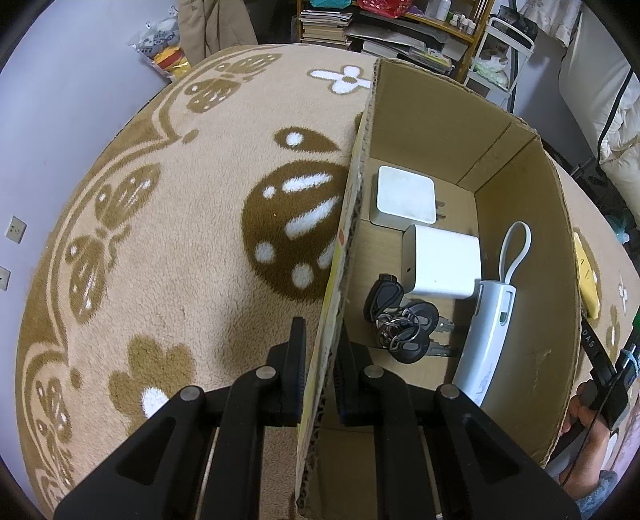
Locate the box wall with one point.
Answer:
(340, 256)

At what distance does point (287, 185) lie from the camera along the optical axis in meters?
0.203

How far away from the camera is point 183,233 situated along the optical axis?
18.9 cm

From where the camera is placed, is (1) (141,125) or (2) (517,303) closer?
(2) (517,303)

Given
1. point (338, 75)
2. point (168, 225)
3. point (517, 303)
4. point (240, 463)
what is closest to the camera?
point (240, 463)

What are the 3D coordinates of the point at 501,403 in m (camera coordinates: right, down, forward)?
(0.132, 0.101, 0.116)

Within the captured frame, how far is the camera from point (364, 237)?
190mm

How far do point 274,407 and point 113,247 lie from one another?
0.233 metres

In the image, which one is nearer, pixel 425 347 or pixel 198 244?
pixel 425 347

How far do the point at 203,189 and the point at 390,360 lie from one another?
21.3 cm

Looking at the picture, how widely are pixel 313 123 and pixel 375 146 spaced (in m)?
0.078

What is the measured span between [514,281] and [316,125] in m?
0.231

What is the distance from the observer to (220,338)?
0.166 meters

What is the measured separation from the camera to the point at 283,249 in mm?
186

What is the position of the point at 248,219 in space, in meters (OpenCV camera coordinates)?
(-0.055, -0.034, 0.193)

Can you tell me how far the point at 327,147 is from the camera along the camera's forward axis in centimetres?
21.7

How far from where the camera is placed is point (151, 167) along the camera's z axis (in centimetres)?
21.7

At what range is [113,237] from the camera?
0.623 feet
